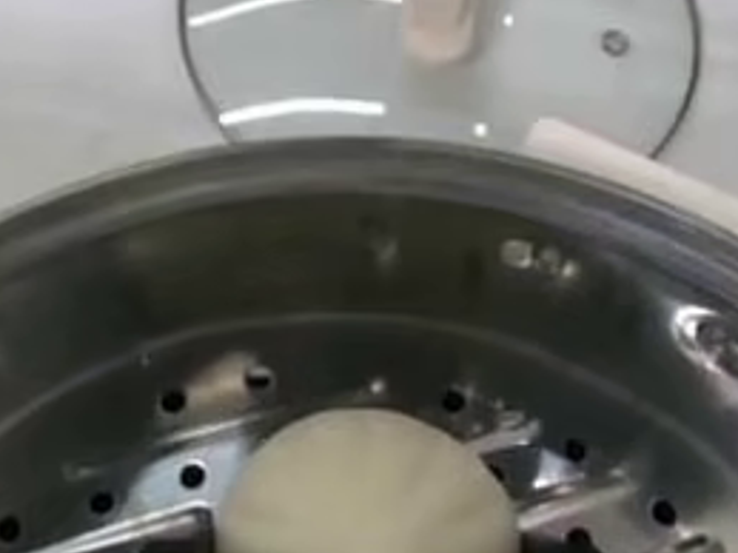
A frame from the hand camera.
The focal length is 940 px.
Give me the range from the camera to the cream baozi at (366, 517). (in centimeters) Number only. 22.8
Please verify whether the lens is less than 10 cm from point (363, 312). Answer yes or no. No.
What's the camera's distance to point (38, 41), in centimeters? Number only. 50.3
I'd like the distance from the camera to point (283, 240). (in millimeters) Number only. 233
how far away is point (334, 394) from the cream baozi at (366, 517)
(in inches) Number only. 1.6
